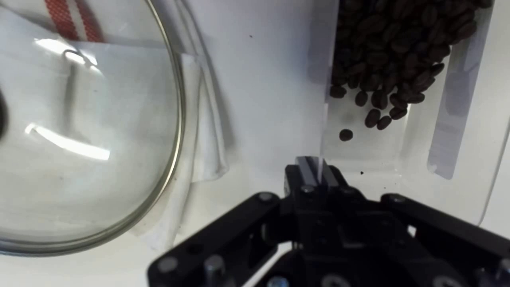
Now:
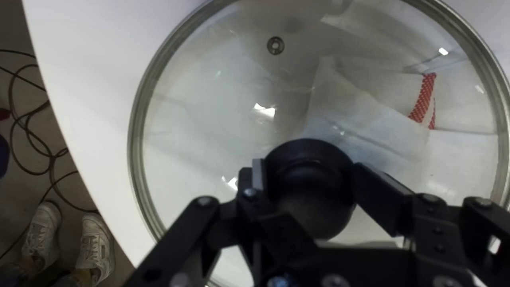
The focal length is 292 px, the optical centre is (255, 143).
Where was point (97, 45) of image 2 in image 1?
out of view
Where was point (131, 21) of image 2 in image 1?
out of view
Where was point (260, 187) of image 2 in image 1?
on the gripper
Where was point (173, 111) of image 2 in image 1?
out of view
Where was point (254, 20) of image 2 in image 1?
out of view
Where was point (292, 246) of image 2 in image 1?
on the gripper
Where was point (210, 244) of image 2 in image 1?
on the gripper
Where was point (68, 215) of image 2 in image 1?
out of view
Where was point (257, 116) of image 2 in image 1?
out of view
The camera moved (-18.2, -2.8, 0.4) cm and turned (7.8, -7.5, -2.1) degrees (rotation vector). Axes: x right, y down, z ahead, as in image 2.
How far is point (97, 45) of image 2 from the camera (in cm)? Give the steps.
Match in image 1: out of view, so can't triangulate
Depth: about 21.0 cm
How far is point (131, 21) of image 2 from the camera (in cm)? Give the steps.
Match in image 1: out of view, so can't triangulate
Depth: about 20.3 cm
